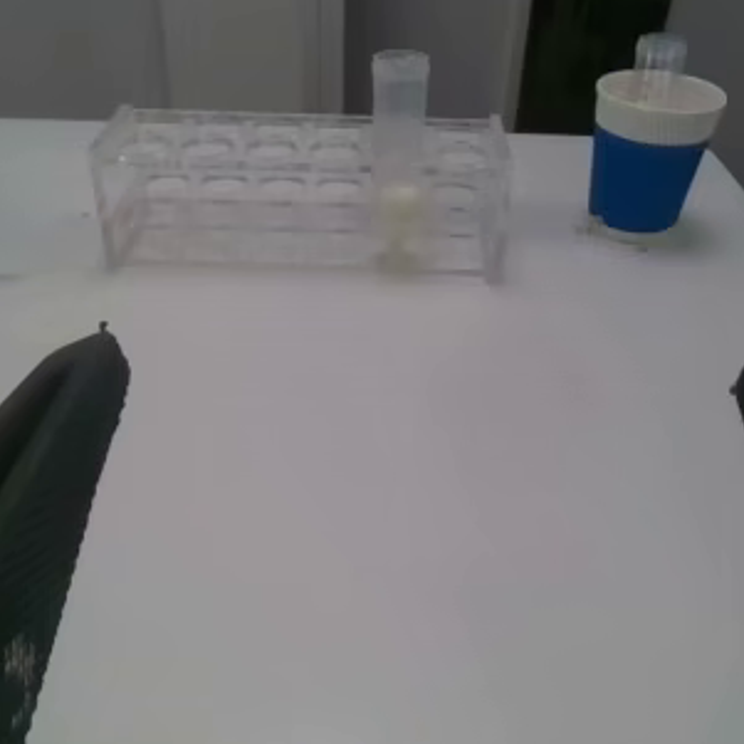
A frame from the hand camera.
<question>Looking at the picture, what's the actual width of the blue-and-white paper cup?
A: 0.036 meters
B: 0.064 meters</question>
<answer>B</answer>
